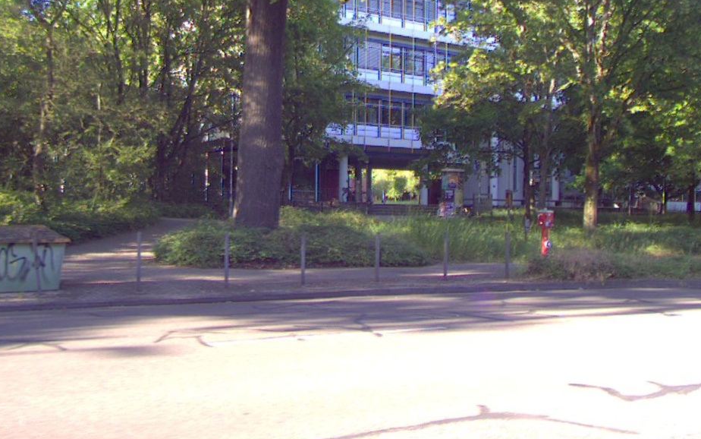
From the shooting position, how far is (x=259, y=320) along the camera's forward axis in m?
8.99

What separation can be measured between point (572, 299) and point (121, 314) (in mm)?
6793

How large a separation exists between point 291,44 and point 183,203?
7.66 metres

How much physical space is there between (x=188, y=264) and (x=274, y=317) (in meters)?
5.46

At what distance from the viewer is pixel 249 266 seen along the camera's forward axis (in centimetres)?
1464

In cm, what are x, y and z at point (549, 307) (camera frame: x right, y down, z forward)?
(273, 117, 1112)

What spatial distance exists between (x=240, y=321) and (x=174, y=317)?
87cm

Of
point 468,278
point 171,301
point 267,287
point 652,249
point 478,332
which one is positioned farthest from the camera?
point 652,249

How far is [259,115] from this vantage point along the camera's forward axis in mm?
17131

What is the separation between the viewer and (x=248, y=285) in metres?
12.2

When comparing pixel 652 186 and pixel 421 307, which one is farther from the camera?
pixel 652 186

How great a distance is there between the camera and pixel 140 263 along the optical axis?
46.4 ft

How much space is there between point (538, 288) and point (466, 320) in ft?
15.0

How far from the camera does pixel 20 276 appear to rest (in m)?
11.1

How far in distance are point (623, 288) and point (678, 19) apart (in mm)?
10391

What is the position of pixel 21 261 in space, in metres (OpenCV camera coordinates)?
(-5.08, 0.64, 10.98)

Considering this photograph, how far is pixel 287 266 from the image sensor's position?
49.2 ft

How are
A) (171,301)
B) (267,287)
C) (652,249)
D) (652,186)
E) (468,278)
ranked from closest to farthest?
(171,301)
(267,287)
(468,278)
(652,249)
(652,186)

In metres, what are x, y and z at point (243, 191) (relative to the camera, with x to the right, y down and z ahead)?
(-2.46, -0.61, 16.85)

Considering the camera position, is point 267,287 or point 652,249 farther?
point 652,249

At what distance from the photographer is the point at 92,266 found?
1345cm

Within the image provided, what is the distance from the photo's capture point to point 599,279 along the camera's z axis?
1611 cm

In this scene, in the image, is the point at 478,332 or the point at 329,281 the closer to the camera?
the point at 478,332
